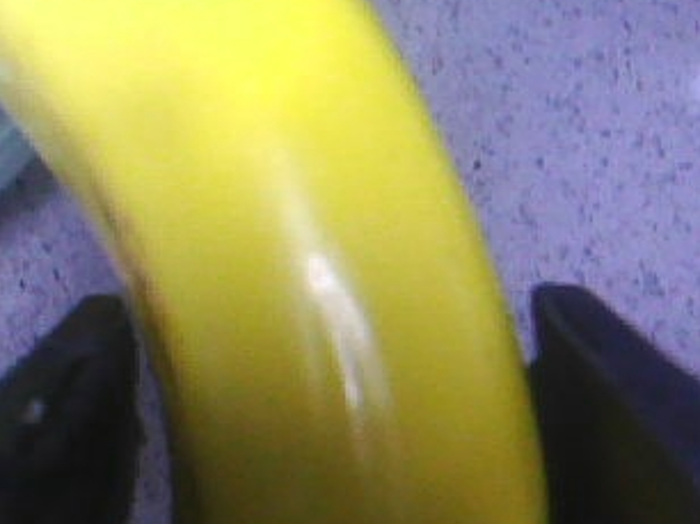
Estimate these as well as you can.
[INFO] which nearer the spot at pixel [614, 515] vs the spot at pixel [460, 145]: The spot at pixel [614, 515]
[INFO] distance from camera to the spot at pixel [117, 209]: 11.2 cm
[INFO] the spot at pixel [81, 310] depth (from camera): 11.1 cm
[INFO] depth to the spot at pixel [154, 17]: 10.7 cm
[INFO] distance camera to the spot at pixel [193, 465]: 10.5 cm
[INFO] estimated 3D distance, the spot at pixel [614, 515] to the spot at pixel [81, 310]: 5.3 cm
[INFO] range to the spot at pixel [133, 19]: 10.8 cm
